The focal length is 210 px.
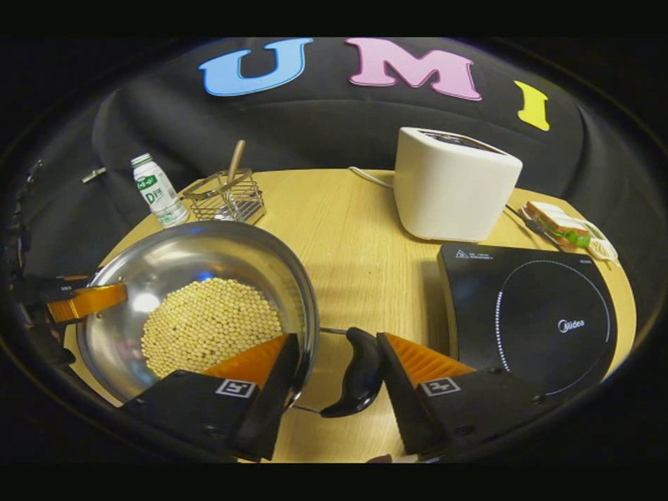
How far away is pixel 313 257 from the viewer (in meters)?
0.260

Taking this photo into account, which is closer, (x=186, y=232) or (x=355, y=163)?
(x=186, y=232)

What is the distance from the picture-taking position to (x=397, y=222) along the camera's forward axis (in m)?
0.303

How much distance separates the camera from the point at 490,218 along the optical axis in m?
0.214

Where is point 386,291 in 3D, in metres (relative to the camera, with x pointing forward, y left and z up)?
(0.212, -0.055, -0.048)

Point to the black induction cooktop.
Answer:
(529, 319)

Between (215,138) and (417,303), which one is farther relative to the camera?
(215,138)

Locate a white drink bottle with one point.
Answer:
[158, 191]

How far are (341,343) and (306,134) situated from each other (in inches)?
24.53

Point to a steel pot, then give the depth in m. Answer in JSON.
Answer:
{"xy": [188, 260], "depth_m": 0.209}

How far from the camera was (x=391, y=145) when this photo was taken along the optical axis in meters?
0.529

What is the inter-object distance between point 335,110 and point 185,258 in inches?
21.85

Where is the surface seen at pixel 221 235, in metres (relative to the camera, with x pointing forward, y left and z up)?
(0.200, 0.119, 0.020)

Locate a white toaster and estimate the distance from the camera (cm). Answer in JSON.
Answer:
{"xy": [453, 185], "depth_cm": 19.4}

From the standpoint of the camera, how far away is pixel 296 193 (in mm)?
393

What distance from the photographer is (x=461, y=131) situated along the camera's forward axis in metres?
0.412

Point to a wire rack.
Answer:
(227,195)

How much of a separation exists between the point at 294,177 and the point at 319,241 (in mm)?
266

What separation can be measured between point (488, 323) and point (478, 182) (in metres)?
0.167

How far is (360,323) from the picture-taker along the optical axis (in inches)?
7.34

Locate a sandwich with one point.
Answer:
[558,223]

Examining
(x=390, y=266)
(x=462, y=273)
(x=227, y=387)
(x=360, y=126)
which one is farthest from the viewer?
(x=360, y=126)

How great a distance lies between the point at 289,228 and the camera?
310 mm
